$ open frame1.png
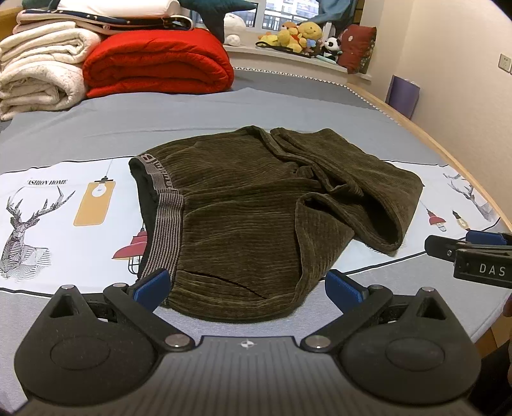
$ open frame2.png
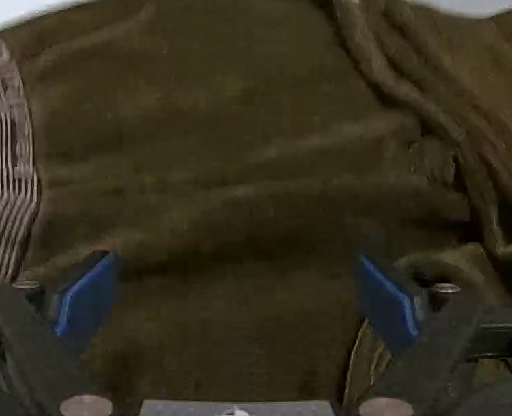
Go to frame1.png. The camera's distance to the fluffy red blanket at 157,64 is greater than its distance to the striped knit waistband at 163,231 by 0.37m.
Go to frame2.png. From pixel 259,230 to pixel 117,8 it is 0.22m.
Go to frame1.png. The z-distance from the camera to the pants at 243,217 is 0.35m.
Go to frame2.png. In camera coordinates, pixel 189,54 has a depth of 0.35m.
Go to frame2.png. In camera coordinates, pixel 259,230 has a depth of 0.27m.
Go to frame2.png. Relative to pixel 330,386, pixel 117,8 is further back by 0.11m.
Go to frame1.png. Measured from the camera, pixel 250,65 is 1.22m away.
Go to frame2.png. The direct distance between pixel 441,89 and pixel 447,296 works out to 0.29m.
